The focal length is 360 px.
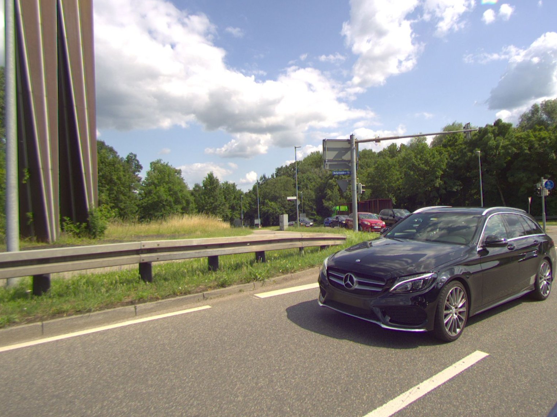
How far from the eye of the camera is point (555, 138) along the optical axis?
41715mm

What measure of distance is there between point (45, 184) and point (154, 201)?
54026 millimetres

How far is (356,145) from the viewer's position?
20.5 metres

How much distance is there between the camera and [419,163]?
48268 mm

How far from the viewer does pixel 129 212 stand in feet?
202

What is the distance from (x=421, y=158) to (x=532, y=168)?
1362 cm

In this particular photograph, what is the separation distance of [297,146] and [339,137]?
1640cm

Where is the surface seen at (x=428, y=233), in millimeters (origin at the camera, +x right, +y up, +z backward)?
(2649, -416, -6194)

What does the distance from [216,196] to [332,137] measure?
204ft

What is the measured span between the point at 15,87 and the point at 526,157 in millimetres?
49633

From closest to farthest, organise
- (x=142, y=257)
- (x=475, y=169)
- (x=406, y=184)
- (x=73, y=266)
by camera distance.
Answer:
1. (x=73, y=266)
2. (x=142, y=257)
3. (x=475, y=169)
4. (x=406, y=184)

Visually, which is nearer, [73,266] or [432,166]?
[73,266]

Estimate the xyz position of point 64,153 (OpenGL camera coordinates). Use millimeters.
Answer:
(-9911, 2457, -17301)

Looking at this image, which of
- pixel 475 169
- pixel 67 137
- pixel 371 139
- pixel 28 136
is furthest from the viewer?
pixel 475 169

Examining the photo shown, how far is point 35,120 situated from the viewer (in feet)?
49.4

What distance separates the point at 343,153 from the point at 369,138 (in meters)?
1.67

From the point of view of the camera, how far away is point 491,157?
144 feet

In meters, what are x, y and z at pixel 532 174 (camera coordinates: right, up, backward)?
(30.54, 3.88, -41.48)

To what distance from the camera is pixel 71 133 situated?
17007 millimetres

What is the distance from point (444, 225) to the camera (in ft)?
19.9

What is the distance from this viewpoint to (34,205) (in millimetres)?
15350

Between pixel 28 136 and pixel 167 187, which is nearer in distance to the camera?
pixel 28 136

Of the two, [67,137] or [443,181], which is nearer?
[67,137]
